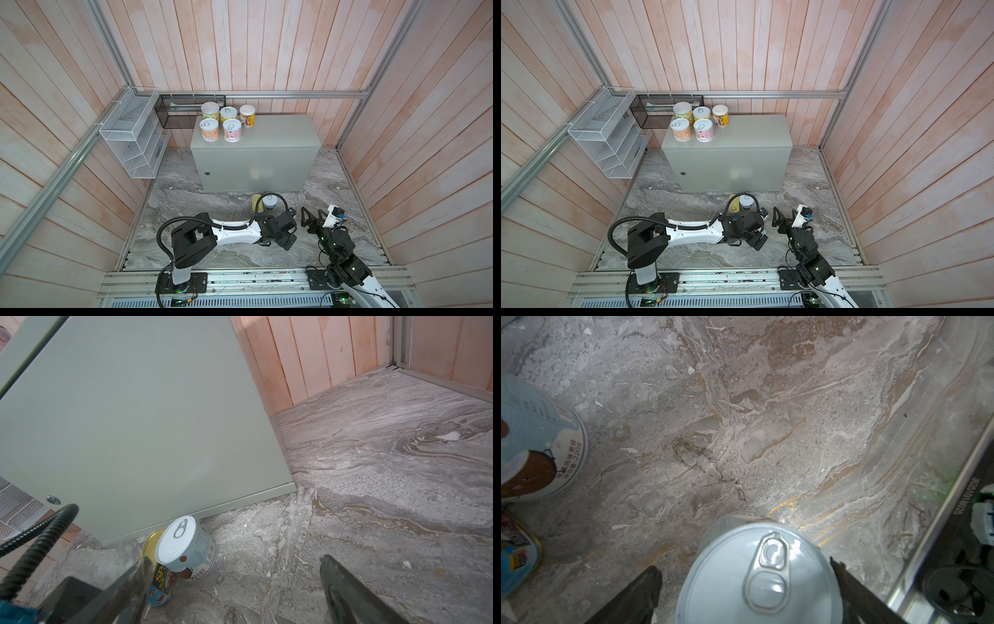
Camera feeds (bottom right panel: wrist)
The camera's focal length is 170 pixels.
[request] Please find the distance between the upright silver-lidded can at 759,582 and the gripper's fingertips. I need it in centimeters.
[reply] ~2.0 cm
